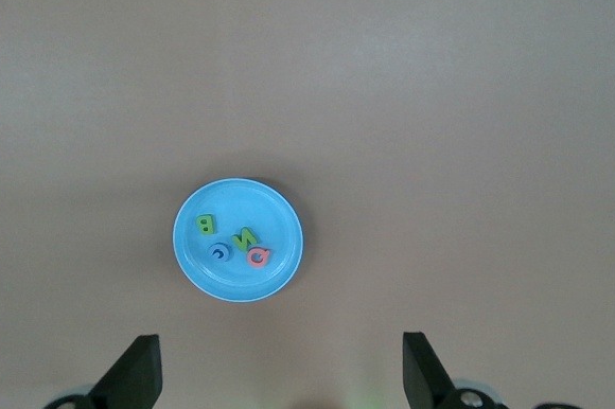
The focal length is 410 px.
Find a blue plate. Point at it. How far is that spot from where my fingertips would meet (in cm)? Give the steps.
Where the fingertips would meet: pixel (281, 340), depth ≈ 16.4 cm
Blue plate: pixel (236, 236), depth ≈ 64.2 cm
Forward = object depth − fingertip depth = 64.2 − 16.4 = 47.8 cm
Right of the fingertips ≈ -10.2 cm
Down from the fingertips ≈ 1.1 cm
Total distance = √(forward² + right² + down²) = √(47.8² + (-10.2)² + 1.1²) = 48.9 cm
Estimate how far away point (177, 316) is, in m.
0.680
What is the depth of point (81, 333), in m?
0.692
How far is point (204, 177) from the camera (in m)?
0.631
